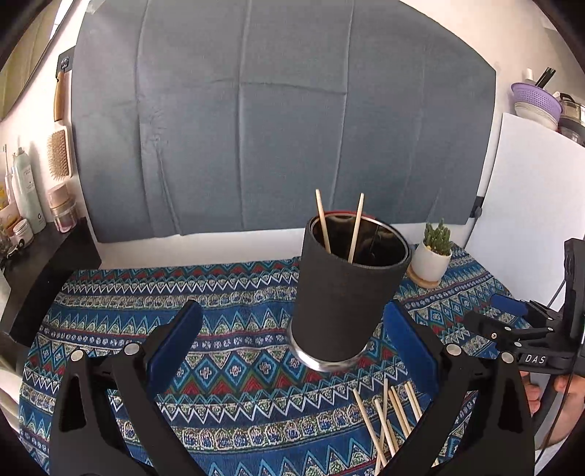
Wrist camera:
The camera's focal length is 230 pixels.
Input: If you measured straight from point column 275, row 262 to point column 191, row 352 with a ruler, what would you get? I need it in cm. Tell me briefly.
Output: Around 22.4cm, point to point.
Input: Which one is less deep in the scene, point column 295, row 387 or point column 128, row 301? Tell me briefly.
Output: Closer: point column 295, row 387
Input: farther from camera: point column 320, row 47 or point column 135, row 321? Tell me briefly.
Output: Probably point column 320, row 47.
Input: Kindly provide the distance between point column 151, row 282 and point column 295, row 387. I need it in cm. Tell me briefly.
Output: Roughly 28.9cm in a straight line.
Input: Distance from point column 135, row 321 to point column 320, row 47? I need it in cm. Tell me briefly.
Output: Somewhere around 56.9cm.
